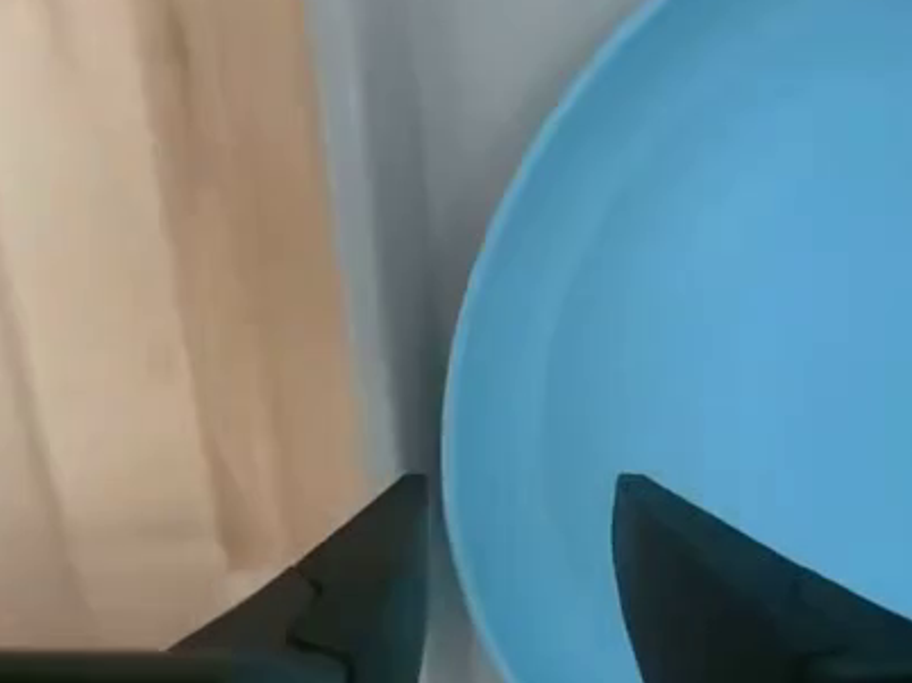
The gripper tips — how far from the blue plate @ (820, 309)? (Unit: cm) 11.5
